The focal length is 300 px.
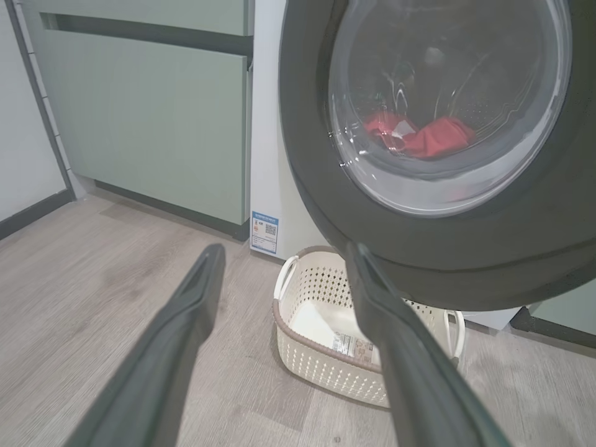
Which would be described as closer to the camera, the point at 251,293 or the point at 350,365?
the point at 350,365

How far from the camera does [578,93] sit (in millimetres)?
396

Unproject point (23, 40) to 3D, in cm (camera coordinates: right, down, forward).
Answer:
(-67.0, -44.9, 71.6)

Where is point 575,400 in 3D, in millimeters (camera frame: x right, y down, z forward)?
(575, 367, 589)

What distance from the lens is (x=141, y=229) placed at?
906mm

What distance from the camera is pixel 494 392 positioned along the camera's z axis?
590 millimetres

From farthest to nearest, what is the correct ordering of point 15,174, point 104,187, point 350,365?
1. point 104,187
2. point 15,174
3. point 350,365

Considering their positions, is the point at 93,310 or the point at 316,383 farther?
the point at 93,310

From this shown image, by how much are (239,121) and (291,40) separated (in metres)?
0.21

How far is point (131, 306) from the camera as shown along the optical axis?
677 mm

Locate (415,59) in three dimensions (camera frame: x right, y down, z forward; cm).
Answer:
(19.4, -27.3, 51.3)

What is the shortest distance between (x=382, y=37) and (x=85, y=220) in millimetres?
936

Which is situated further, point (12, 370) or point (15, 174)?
point (15, 174)

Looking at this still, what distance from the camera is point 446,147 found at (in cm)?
58.9

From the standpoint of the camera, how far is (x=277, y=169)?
65.8 cm

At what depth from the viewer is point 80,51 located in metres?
0.69

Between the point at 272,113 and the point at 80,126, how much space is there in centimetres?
59.5

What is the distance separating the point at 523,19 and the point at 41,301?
3.381 ft

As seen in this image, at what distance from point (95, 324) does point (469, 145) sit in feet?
2.72

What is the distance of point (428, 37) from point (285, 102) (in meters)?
0.25

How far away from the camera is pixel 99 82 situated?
2.367ft

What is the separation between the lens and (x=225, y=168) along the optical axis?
28.44 inches

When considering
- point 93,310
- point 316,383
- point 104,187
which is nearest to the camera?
point 316,383
